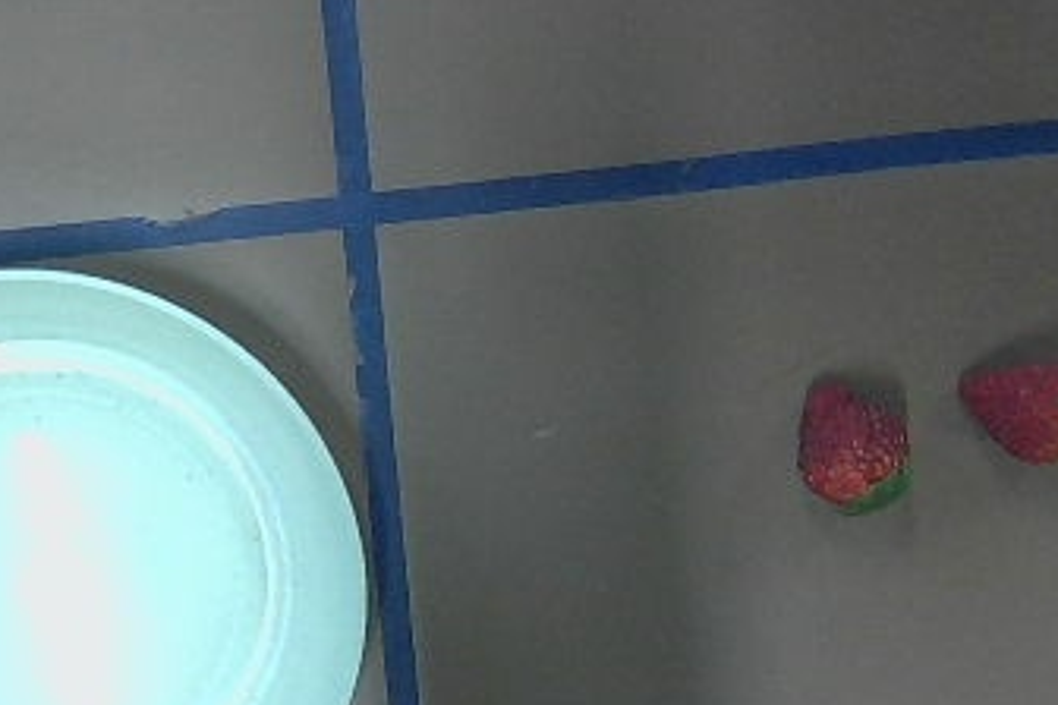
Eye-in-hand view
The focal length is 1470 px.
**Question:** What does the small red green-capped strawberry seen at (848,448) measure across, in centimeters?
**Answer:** Roughly 3.0 centimeters.

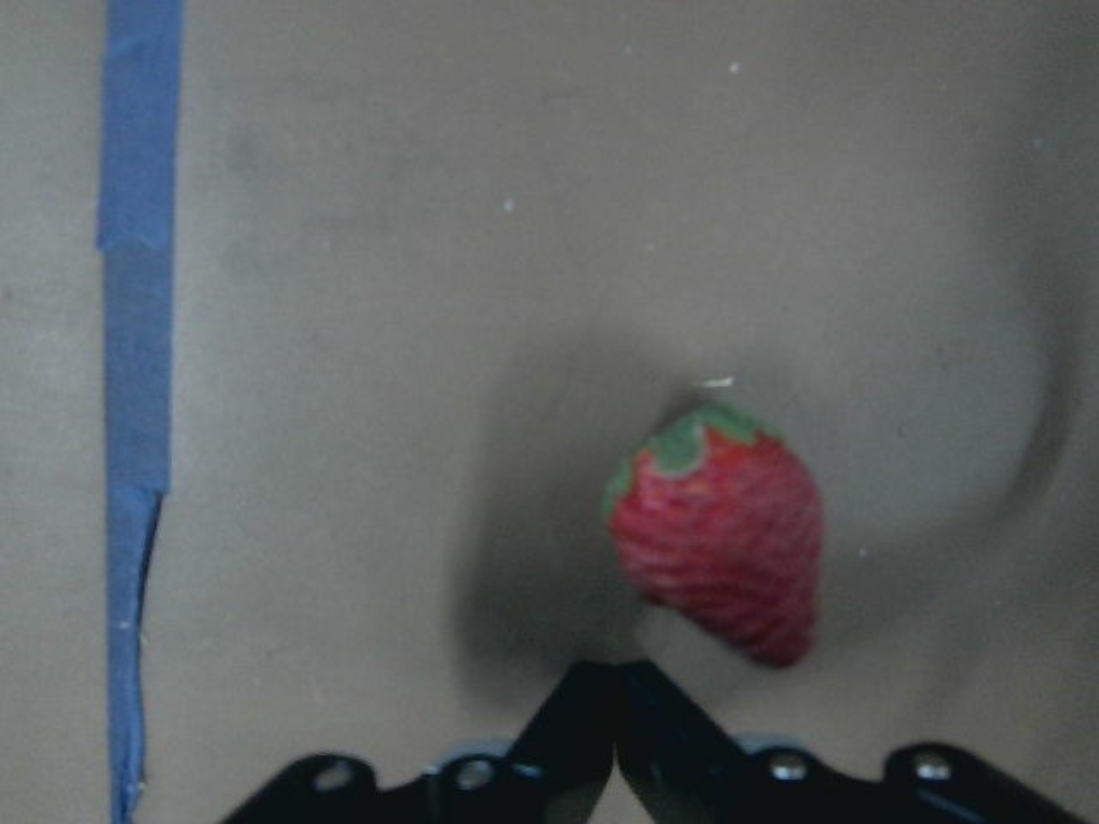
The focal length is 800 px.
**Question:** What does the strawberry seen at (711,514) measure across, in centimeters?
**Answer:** Roughly 4.0 centimeters.

